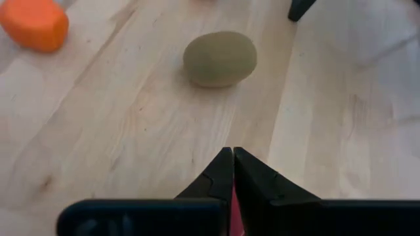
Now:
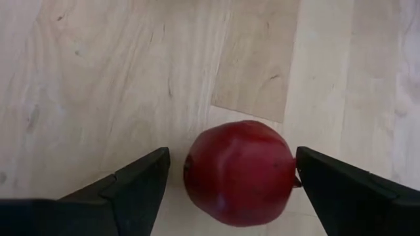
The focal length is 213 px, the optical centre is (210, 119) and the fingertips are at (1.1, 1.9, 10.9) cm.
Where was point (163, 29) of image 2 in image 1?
[194, 122]
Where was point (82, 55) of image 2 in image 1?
[147, 131]
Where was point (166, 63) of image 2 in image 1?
[192, 142]
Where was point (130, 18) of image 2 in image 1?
[177, 112]
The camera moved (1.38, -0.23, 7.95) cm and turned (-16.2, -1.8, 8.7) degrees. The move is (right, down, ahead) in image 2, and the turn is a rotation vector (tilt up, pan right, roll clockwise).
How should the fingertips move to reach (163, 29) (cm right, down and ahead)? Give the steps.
Same point in image 1: (194, 122)
Lens distortion: small
Corrected for the turn = (194, 122) rotated by (16.2, 1.8, -8.7) degrees = (196, 63)
Disparity in y = 63 - 29 = 34 px
Pixels from centre = 63 - 119 = -56 px
Depth = (focal length · move down - pixels from centre · move ahead) / disparity = (213 · (-0.23) - (-56) · 7.95) / 34 = (-48.99 - (-445.2)) / 34 = 396.21 / 34 = 11.7 cm
Right of the camera = (x - centre x) · depth / focal length = (163 - 210) · 11.7 / 213 = -2.6 cm
Down from the camera = (y - centre y) · depth / focal length = (29 - 119) · 11.7 / 213 = -4.9 cm
Offset = (right, down, depth) - fingertips = (-2.6, -4.9, 11.7) - (1.1, 1.9, 10.9) = (-3.7, -6.8, 0.8) cm
Between the fingers? no
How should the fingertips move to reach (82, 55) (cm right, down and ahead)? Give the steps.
Same point in image 1: (147, 131)
Lens distortion: small
Corrected for the turn = (147, 131) rotated by (16.2, 1.8, -8.7) degrees = (151, 79)
Disparity in x = 151 - 82 = 69 px
Pixels from centre = 151 - 210 = -59 px
Depth = (focal length · move right - pixels from centre · move ahead) / disparity = (213 · 1.38 - (-59) · 7.95) / 69 = (293.94 - (-469.05)) / 69 = 762.99 / 69 = 11.1 cm
Right of the camera = (x - centre x) · depth / focal length = (82 - 210) · 11.1 / 213 = -6.7 cm
Down from the camera = (y - centre y) · depth / focal length = (55 - 119) · 11.1 / 213 = -3.3 cm
Offset = (right, down, depth) - fingertips = (-6.7, -3.3, 11.1) - (1.1, 1.9, 10.9) = (-7.8, -5.2, 0.2) cm
Between the fingers? no
